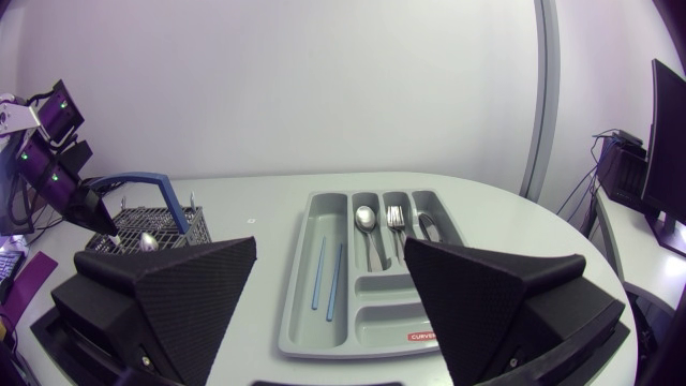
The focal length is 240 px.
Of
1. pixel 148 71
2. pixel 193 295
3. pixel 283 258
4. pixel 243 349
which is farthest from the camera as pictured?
pixel 148 71

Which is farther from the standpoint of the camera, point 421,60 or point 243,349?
point 421,60

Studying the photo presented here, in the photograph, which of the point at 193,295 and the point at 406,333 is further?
the point at 406,333

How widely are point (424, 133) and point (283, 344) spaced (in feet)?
2.298

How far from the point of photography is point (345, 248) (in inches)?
17.59

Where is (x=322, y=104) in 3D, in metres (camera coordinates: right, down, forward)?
(-0.033, -0.226, 0.700)

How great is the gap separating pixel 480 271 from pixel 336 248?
41.2cm

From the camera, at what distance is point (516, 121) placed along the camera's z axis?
698 millimetres

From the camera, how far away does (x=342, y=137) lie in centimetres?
74.4

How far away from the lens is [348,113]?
0.711m

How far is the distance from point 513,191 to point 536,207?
0.371 meters

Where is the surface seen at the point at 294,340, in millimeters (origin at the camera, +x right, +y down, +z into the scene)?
(-49, 203, 259)

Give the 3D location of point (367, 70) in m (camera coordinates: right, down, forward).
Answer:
(0.098, -0.321, 0.653)

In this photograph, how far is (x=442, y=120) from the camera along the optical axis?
2.340 ft

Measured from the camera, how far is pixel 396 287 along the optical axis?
0.327 m

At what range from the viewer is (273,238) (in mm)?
486

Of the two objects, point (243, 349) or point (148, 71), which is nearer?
point (243, 349)

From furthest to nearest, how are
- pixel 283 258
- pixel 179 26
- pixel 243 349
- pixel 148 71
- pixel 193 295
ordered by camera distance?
1. pixel 148 71
2. pixel 179 26
3. pixel 283 258
4. pixel 243 349
5. pixel 193 295

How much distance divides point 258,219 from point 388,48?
23.06 inches

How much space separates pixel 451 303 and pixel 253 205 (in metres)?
0.604

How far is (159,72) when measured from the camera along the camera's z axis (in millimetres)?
628

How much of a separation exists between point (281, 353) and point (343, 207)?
1.101 ft

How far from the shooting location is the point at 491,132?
722 millimetres
